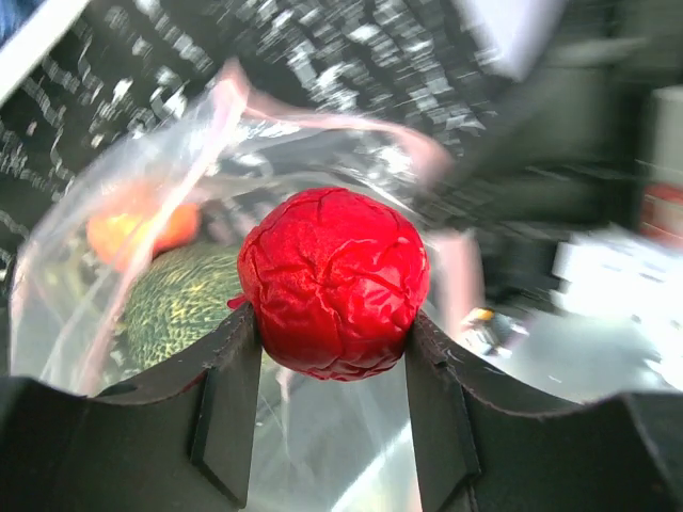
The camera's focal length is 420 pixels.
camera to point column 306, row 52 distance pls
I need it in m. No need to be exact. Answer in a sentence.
The range from the camera to point column 306, row 52 is 0.47 m.
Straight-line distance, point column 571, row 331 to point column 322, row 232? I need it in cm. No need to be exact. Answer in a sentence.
Measured point to point, point column 571, row 331 and point column 322, row 232 are 59 cm apart.
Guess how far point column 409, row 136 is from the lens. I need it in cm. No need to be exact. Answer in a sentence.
Measured from the camera, point column 409, row 136 is 52 cm away.
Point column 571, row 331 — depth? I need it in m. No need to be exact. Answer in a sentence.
The distance from the camera to point column 571, row 331 is 0.59 m.
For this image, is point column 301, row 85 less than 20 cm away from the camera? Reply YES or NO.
NO
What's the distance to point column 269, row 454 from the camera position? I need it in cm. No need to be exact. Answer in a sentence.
From the lens, point column 269, row 454 is about 40 cm away.
